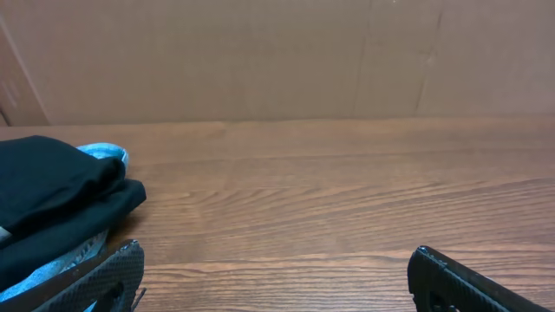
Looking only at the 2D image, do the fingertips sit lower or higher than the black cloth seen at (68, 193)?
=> The fingertips are lower in the 2D image.
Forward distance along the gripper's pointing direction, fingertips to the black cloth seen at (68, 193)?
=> 0.140 m in the pointing direction.
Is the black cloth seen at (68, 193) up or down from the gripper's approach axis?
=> You'd move down.
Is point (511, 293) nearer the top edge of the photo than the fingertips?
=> No.
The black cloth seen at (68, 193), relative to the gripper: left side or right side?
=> Looks like left.
